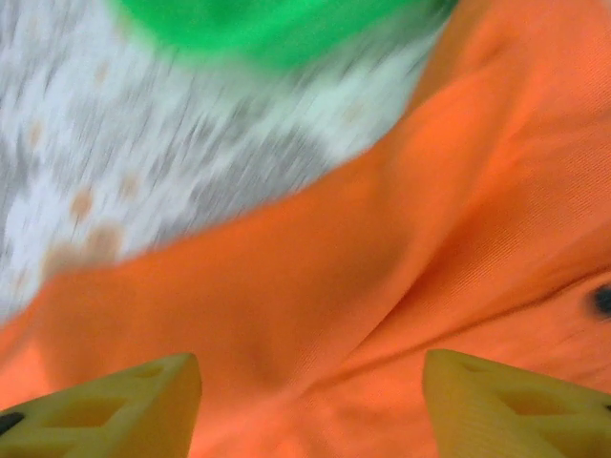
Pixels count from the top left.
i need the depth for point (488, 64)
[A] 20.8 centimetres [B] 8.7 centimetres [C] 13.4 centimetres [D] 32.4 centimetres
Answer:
A
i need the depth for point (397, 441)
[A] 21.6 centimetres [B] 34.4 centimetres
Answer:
A
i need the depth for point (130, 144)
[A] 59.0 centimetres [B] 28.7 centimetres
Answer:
B
